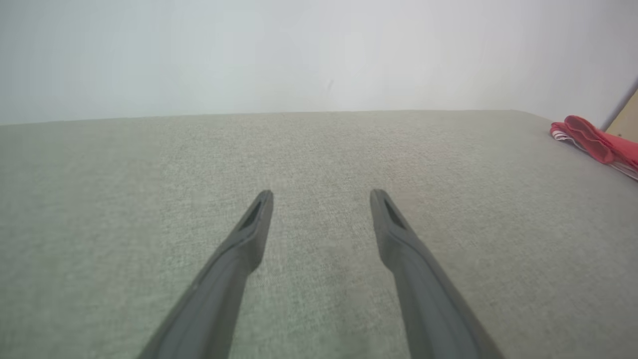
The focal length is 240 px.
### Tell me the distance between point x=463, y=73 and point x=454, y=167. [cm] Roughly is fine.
50 cm

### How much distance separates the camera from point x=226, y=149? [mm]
220 mm

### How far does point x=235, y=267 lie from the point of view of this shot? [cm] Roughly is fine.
7 cm

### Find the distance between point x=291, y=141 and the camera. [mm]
244 mm

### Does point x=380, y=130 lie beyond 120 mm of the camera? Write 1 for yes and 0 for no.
1

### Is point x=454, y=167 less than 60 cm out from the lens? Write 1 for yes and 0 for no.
1

